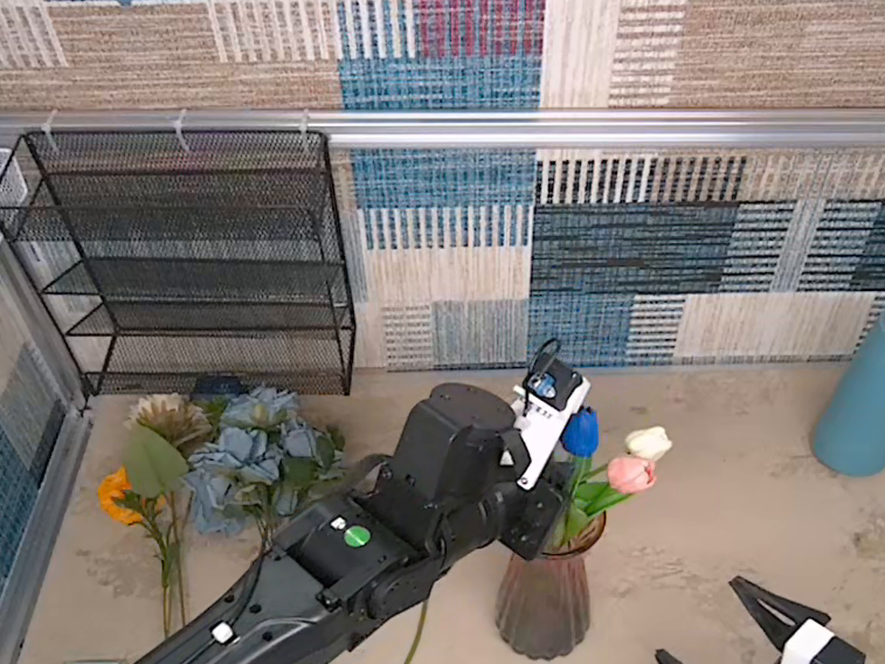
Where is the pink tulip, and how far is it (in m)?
(626, 475), 0.749 m
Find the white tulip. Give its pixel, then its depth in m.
(649, 442), 0.839 m
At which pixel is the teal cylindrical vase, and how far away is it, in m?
(872, 417), 1.058 m
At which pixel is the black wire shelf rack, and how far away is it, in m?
(153, 254), 1.123 m
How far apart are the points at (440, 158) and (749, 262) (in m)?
0.436
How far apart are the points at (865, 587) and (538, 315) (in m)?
0.537
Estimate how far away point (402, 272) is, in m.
1.159
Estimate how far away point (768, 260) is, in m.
1.164
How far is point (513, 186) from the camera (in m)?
1.066
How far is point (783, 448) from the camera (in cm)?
115.0
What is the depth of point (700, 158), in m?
1.048
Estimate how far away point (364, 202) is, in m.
1.075
